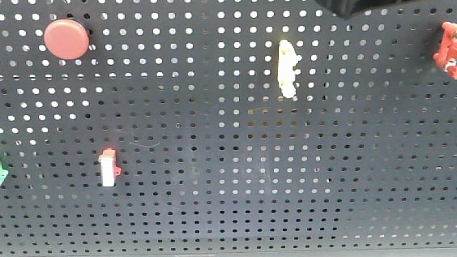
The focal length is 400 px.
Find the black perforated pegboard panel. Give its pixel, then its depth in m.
(153, 74), 0.408 m
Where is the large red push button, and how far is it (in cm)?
(66, 39), 36.4 cm
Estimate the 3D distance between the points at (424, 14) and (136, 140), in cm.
32.6
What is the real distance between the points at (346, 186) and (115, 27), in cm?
32.3
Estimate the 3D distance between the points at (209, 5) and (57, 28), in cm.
14.1
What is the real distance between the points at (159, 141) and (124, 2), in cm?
16.0
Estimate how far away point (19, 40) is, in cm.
38.9
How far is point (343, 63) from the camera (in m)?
0.41
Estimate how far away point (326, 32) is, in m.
0.39
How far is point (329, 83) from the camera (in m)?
0.42
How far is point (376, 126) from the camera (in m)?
0.45
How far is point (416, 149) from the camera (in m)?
0.46
